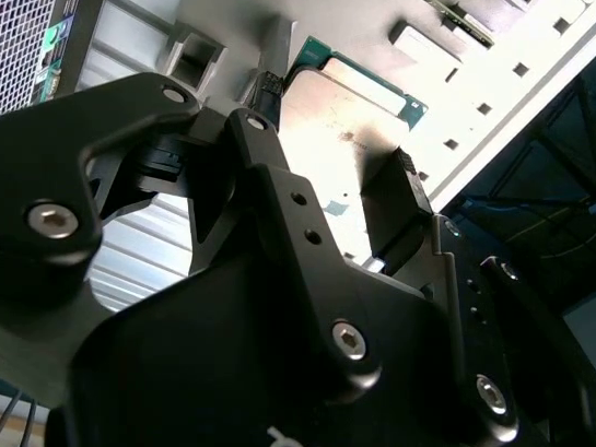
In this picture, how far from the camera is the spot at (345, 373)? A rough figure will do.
Around 6 cm.
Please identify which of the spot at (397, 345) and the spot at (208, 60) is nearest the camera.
The spot at (397, 345) is in front.
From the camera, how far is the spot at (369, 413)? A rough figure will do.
It's about 7 cm away.
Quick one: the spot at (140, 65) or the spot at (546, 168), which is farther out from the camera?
The more distant is the spot at (546, 168).
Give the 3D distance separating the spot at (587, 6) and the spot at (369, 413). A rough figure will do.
37 cm
